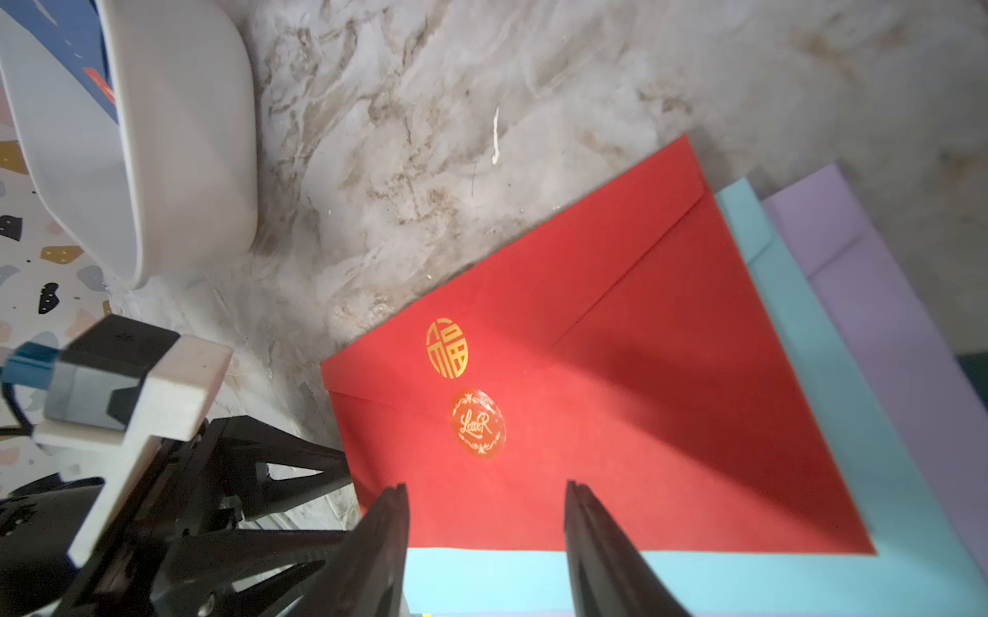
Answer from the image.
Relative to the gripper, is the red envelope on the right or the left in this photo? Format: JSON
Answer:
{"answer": "right"}
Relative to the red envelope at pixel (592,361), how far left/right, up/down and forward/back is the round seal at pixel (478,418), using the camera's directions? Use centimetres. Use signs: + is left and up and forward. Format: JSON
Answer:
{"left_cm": 4.1, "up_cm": -2.8, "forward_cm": 3.1}
